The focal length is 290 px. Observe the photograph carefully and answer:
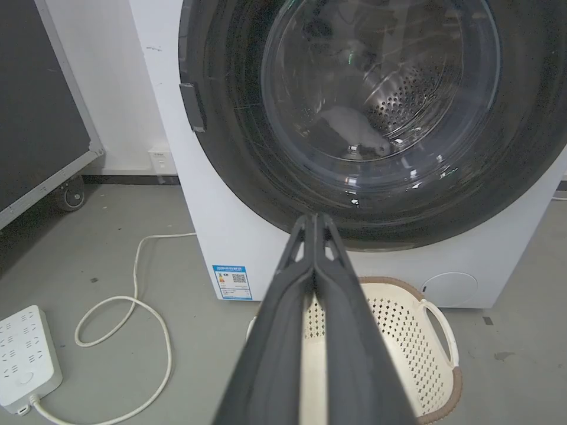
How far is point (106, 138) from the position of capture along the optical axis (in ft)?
3.747

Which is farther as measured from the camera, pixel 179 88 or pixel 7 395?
pixel 7 395

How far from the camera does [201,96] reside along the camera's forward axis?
37.6 centimetres

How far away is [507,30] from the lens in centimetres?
28.2

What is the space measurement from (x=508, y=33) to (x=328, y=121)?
0.247 meters

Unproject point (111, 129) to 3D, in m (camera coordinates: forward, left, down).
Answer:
(1.115, 0.628, -0.305)

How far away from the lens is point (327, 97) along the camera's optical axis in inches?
16.31

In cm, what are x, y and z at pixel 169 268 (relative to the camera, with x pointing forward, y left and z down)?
(82.1, 30.7, 15.3)

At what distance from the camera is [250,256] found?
57.7cm

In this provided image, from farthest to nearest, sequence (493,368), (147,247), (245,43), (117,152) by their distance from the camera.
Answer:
(117,152) > (147,247) > (493,368) > (245,43)

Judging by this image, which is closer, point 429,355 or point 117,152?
point 429,355

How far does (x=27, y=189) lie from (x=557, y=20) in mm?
1204

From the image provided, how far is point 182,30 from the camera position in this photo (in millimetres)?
336

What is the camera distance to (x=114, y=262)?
87.0cm

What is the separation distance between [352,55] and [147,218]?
88.8cm

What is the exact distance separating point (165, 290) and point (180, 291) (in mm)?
39

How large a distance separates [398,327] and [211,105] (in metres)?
0.509

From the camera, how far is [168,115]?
1.401ft

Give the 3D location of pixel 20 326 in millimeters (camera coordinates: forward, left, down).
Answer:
(685, 586, 255)

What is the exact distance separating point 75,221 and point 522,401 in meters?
1.331

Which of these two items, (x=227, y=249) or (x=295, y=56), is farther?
(x=227, y=249)

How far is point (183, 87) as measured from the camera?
36.7cm

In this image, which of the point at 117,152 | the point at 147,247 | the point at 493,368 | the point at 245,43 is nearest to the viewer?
the point at 245,43
